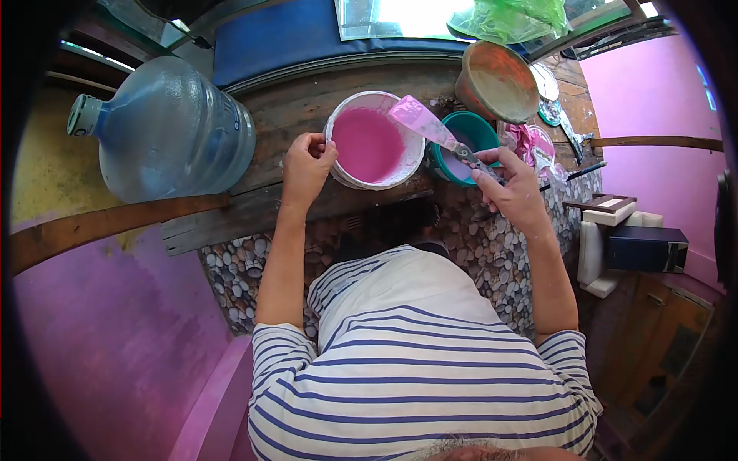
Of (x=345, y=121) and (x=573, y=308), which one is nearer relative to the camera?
(x=573, y=308)

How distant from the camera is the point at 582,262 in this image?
4.111 ft

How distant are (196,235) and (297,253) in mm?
481

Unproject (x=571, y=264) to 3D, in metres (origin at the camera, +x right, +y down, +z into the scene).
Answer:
(1.878, 0.332, 1.640)

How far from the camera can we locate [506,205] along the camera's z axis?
267mm

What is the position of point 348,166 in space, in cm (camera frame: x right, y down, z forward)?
(-6.4, -16.0, 58.4)

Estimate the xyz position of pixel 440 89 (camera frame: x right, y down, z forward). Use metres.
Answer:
(0.193, -0.409, 0.584)

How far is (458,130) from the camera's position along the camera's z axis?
0.524m

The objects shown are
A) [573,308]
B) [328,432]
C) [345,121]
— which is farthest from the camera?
[345,121]

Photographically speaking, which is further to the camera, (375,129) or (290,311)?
(375,129)

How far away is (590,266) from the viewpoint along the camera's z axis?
1.192 meters

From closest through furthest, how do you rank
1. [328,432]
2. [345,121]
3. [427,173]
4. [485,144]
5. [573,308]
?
1. [328,432]
2. [573,308]
3. [485,144]
4. [345,121]
5. [427,173]

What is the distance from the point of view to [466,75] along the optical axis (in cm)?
44.1

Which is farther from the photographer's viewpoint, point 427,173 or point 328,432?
point 427,173

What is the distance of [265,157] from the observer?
1.833 feet

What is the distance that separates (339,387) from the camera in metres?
0.194

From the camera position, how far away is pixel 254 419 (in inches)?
6.80

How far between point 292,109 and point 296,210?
388mm

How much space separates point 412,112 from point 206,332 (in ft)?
5.405

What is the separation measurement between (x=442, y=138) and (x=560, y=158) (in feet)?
2.414

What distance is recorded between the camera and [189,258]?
1.235 meters

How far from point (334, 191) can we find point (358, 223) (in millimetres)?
684

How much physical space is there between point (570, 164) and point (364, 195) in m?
0.841
